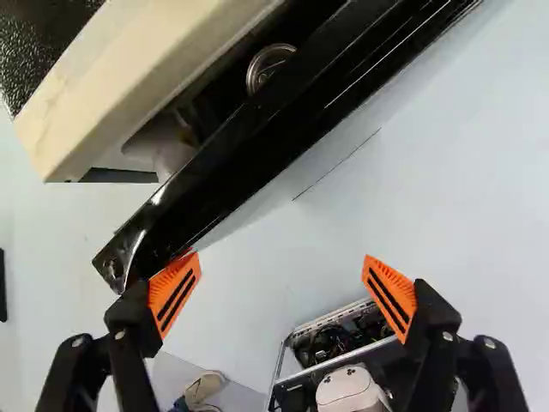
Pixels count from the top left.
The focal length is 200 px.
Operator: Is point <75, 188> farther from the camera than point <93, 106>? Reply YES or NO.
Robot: YES
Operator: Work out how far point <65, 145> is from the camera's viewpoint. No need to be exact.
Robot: That's 5 in.
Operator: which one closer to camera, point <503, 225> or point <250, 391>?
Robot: Point <503, 225> is nearer the lens.
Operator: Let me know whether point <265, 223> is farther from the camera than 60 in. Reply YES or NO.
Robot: NO
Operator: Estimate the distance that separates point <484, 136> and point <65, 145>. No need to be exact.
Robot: Close to 45 in.
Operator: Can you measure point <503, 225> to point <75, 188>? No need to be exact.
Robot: My estimate is 79 in.
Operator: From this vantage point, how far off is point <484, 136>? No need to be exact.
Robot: It's about 30 in away.
